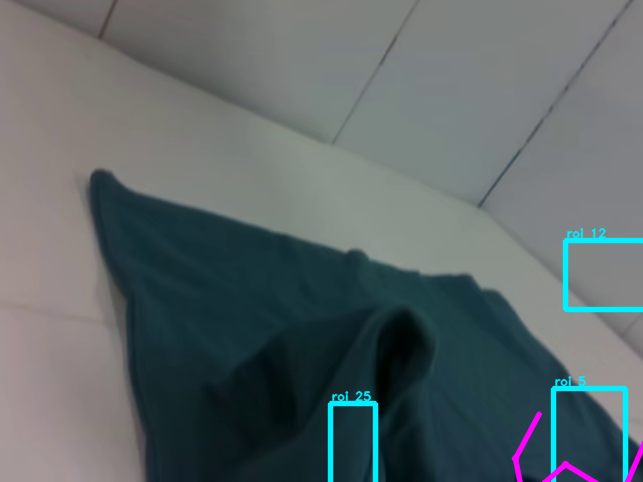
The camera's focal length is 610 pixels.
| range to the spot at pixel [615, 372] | 79 centimetres |
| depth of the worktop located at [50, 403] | 29 centimetres |
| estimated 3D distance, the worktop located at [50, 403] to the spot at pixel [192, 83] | 68 centimetres |
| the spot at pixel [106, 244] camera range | 42 centimetres |
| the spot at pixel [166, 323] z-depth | 38 centimetres |
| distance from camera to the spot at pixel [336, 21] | 91 centimetres |
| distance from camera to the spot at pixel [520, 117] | 113 centimetres |
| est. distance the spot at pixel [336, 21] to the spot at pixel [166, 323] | 67 centimetres |
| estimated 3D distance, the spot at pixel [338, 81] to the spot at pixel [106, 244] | 63 centimetres |
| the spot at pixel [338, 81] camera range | 97 centimetres |
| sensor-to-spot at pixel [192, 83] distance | 89 centimetres |
